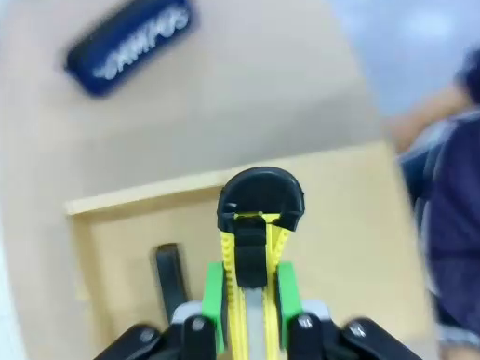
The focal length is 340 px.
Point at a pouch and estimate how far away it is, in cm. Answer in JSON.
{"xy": [130, 38], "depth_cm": 39.4}
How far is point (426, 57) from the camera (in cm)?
152.5
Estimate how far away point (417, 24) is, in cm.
157.4
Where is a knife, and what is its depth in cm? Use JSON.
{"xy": [251, 274], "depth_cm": 13.0}
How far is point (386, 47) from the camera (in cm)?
150.0
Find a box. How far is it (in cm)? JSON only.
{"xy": [134, 203], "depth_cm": 35.8}
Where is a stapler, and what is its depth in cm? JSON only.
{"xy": [169, 278], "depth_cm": 35.9}
